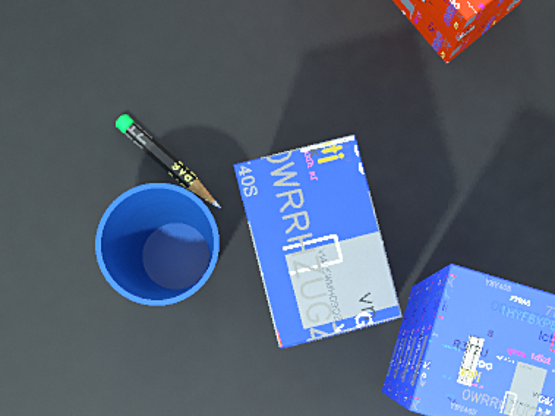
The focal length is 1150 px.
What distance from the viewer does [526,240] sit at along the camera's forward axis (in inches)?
28.76

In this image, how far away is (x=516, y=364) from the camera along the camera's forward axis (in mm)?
516

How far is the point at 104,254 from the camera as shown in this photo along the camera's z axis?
0.65m

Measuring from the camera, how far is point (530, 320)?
518 mm

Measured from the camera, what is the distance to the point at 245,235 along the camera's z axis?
0.74 meters

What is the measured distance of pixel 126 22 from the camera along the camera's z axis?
0.76 m

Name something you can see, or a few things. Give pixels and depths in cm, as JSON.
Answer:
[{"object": "cup", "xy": [157, 243], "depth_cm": 73.3}]

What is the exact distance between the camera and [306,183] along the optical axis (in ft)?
1.87

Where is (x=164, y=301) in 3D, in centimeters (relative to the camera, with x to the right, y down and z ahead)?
(-6.2, 5.2, 64.2)

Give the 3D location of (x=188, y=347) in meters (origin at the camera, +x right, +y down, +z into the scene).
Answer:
(-0.056, 0.088, 0.729)

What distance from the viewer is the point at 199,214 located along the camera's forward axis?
2.200ft
